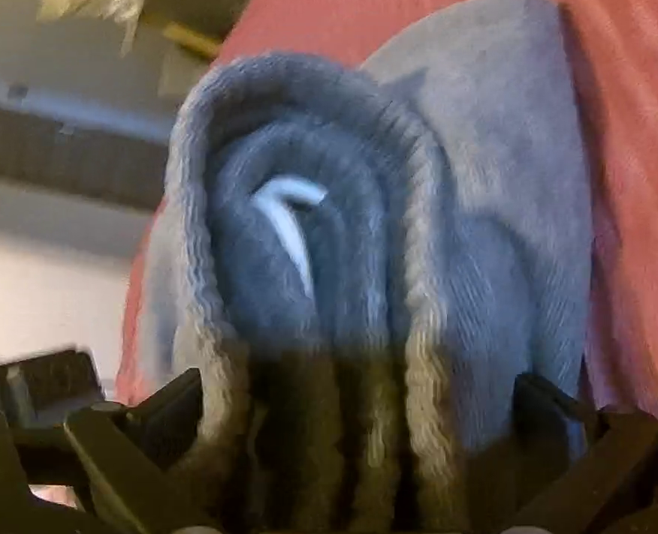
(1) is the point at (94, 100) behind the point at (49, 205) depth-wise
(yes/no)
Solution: No.
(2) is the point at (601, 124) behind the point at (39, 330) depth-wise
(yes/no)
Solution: No.
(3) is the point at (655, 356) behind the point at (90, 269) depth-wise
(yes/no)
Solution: No.
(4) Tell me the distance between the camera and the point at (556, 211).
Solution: 0.12 m.
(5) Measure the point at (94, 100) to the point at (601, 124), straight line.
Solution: 2.87 m.
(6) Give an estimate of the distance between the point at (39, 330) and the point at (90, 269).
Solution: 0.29 m.
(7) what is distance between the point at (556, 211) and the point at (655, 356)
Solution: 0.04 m.
